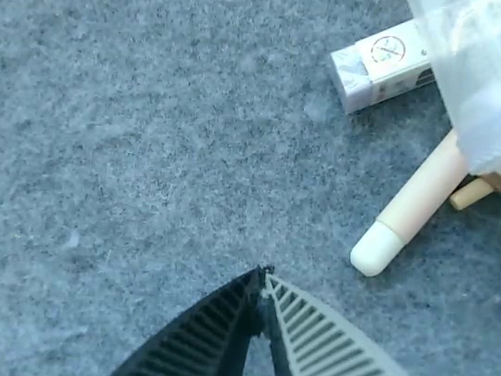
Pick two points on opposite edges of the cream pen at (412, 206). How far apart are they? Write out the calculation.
Actual size ≈ 1.2 cm
Edges: (397, 193), (428, 220)
Apparent size = sqrt((428 - 397)^2 + (220 - 193)^2) = 41 px
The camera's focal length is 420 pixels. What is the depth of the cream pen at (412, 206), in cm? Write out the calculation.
Depth = focal length * actual size / apparent size = 420 * 1.2 / 41 = 12.3 cm
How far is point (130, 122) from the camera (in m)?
0.157
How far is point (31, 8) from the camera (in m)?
0.173
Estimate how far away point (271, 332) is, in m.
0.113
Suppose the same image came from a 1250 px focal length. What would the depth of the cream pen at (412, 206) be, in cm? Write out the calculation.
Depth = focal length * actual size / apparent size = 1250 * 1.2 / 41 = 36.6 cm
